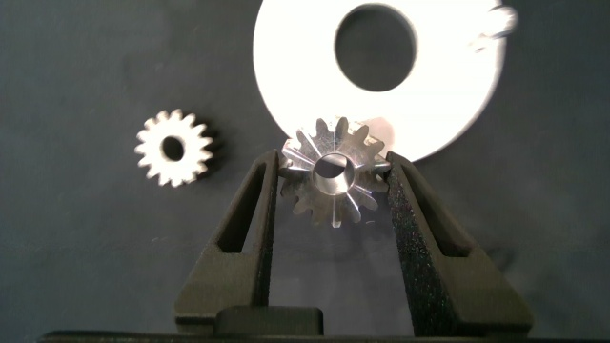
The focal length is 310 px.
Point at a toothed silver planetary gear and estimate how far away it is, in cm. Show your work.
Location: (170, 128)
Edges: (156, 115), (190, 182)
Size in pixels = √((190 − 156)² + (182 − 115)²) = 75 px
True size ≈ 4.1 cm
Distance from the camera = focal length × true size / size in pixels = 310 × 4.1 / 75 = 16.9 cm
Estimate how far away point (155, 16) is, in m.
0.186
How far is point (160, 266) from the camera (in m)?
0.204
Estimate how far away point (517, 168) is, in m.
0.187
